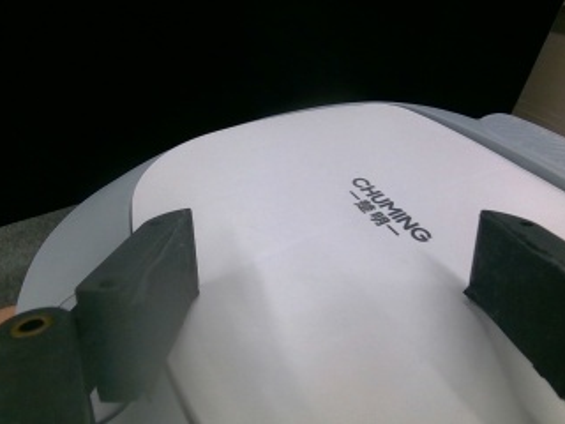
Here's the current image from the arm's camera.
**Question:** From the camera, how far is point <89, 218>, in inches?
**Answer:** Roughly 5.7 inches.

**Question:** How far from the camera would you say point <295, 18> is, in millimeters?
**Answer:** Roughly 1033 millimeters.

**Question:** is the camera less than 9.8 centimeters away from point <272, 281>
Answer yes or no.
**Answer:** No.

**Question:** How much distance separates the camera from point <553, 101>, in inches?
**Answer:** Roughly 55.7 inches.

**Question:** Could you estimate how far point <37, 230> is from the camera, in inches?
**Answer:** Roughly 58.5 inches.

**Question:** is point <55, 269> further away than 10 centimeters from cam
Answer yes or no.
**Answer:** Yes.

